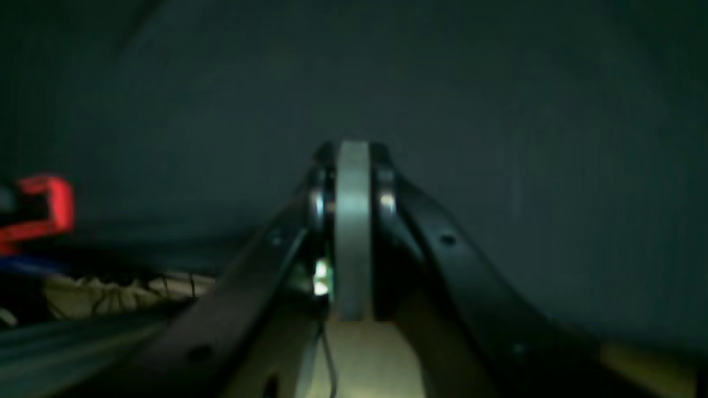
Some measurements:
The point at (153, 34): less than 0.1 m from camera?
no
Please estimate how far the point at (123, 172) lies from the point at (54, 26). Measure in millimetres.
98 mm
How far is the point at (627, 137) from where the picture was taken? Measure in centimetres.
22.1 cm
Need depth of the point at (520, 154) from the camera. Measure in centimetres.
22.2 cm
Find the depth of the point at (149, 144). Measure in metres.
0.230 m
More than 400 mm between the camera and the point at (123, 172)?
no
